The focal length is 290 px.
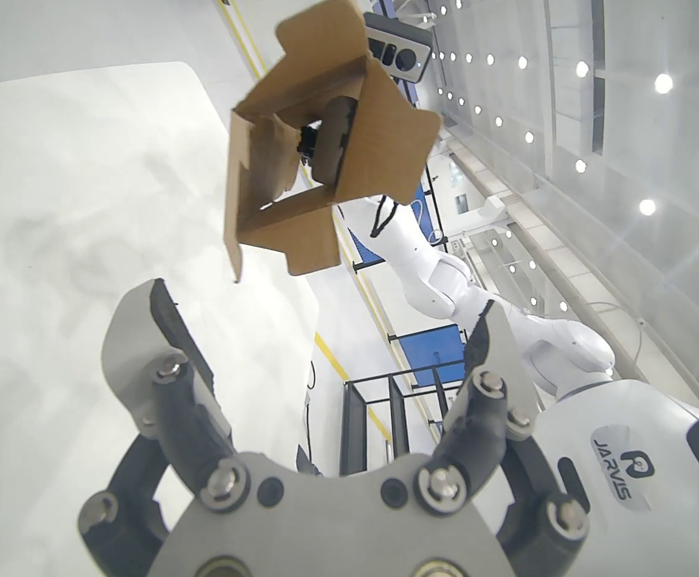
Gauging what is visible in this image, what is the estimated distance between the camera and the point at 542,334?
535 mm

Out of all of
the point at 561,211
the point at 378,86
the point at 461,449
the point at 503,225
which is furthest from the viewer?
the point at 503,225

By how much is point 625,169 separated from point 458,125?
11.674ft

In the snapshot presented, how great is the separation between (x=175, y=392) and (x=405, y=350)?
13.242ft

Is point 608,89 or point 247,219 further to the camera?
point 608,89

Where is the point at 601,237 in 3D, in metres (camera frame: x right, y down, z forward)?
(3.508, -0.710, 4.028)

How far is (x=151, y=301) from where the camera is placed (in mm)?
85

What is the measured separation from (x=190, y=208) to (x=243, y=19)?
2.851 m

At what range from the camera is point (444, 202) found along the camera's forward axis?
5.891 meters

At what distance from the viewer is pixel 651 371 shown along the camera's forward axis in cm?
336.2

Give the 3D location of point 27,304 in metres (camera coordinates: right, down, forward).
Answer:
(-0.243, 0.012, 0.194)

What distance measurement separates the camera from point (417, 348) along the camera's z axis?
3.891 metres

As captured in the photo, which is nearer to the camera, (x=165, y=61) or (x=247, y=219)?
(x=247, y=219)

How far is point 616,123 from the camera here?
3306mm

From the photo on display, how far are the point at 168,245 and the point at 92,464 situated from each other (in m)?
0.237

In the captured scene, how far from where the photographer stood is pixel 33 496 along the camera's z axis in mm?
164

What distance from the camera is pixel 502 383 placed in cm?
8.6

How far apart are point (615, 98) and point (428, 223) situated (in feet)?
8.781

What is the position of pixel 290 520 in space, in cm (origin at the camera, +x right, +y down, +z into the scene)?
(-1.1, 4.4, 5.3)

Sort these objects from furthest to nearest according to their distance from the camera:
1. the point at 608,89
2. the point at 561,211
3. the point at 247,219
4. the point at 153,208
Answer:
the point at 561,211 → the point at 608,89 → the point at 153,208 → the point at 247,219

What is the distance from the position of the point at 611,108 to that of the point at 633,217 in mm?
1326

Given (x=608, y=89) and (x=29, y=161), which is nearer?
(x=29, y=161)

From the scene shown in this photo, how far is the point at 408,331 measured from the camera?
4060 mm
